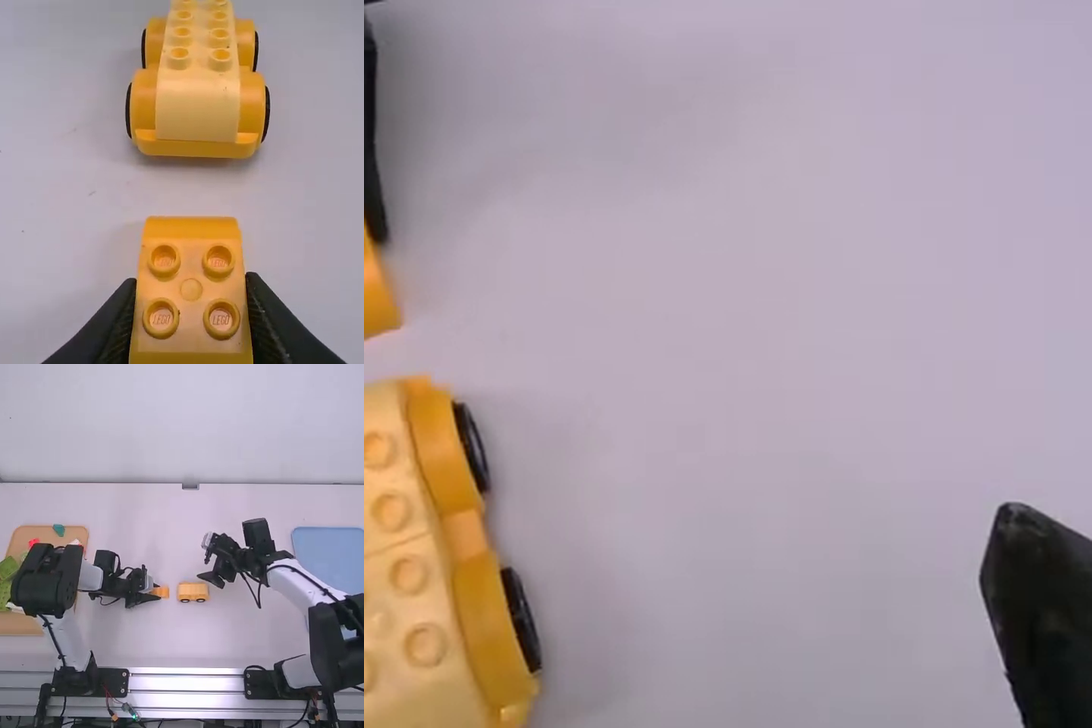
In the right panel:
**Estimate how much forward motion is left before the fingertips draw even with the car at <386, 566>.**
6 cm.

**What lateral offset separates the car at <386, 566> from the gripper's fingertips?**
6 cm to the left.

